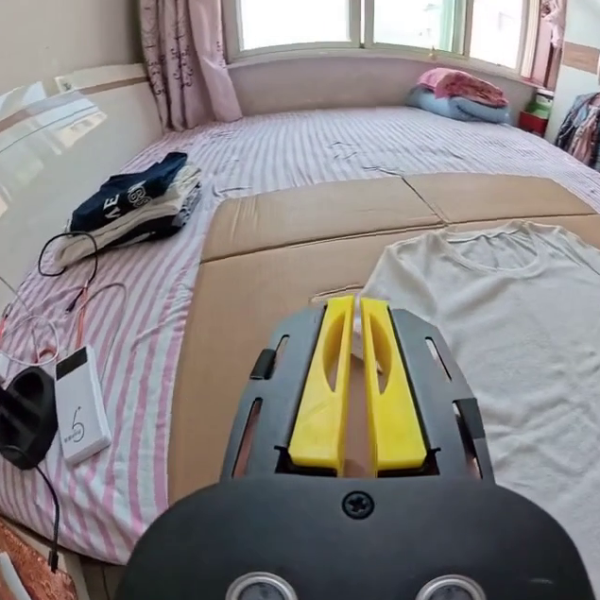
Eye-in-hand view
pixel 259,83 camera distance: 197.6 cm
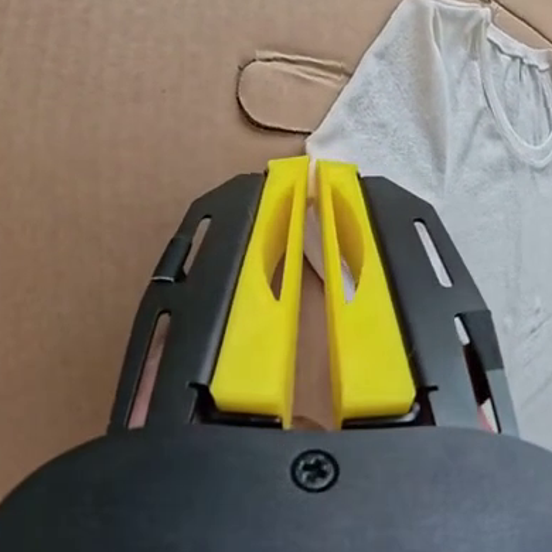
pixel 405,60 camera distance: 32.4 cm
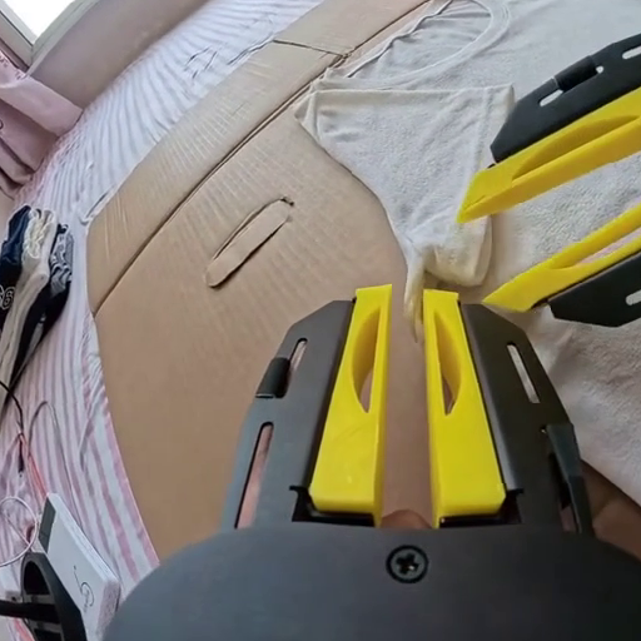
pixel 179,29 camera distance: 156.1 cm
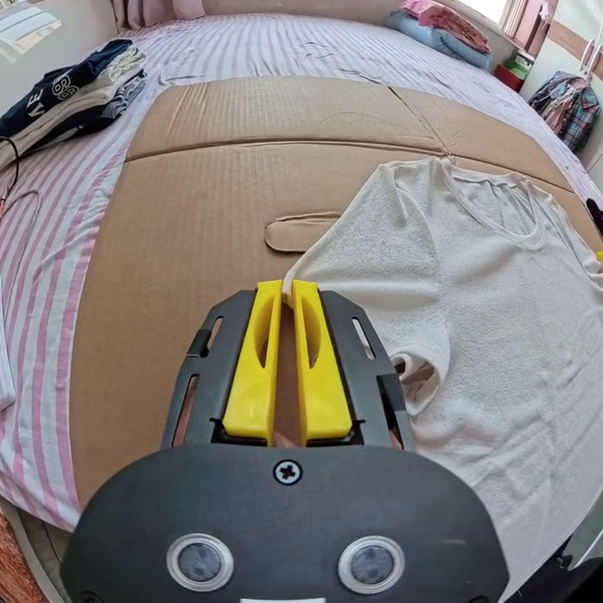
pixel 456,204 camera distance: 34.3 cm
